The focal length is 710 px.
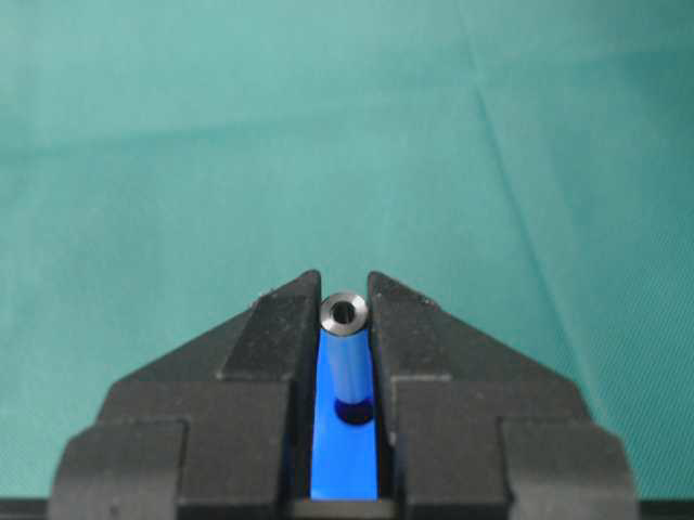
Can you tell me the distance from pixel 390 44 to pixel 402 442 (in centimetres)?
30.1

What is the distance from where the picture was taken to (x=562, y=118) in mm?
324

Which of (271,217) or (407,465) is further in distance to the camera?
(271,217)

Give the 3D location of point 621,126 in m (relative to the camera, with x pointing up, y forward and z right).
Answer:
(0.066, 0.320, 0.127)

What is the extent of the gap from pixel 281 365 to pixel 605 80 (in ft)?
0.947

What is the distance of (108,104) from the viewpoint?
34.2cm

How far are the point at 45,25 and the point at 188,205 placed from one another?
0.150 m

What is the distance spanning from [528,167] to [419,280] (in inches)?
2.99

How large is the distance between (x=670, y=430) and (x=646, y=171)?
11.7 cm

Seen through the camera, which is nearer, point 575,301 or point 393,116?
point 575,301

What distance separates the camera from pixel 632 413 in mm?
251

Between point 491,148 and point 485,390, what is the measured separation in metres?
0.240

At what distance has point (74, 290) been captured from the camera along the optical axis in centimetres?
28.9

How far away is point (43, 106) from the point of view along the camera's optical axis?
0.343 metres

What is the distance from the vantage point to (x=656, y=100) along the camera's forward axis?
1.073ft

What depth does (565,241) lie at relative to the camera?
0.290m

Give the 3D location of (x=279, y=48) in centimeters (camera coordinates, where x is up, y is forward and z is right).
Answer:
(11.2, 35.6, -3.2)

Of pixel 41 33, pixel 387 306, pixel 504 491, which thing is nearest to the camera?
pixel 504 491

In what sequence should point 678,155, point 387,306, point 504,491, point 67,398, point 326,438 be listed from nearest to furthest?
1. point 504,491
2. point 387,306
3. point 326,438
4. point 67,398
5. point 678,155

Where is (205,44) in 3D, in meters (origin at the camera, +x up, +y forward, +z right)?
(0.115, 0.359, -0.070)

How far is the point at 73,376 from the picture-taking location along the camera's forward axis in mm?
270

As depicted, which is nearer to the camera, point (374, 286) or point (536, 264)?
point (374, 286)

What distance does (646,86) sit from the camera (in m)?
0.332
